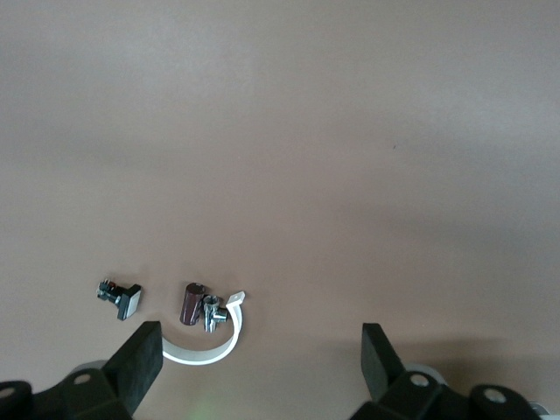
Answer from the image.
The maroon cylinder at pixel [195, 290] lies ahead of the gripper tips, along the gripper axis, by 14in.
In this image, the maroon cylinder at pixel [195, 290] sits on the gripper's left.
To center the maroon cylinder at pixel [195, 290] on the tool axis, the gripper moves 5in to the left and 3in down.
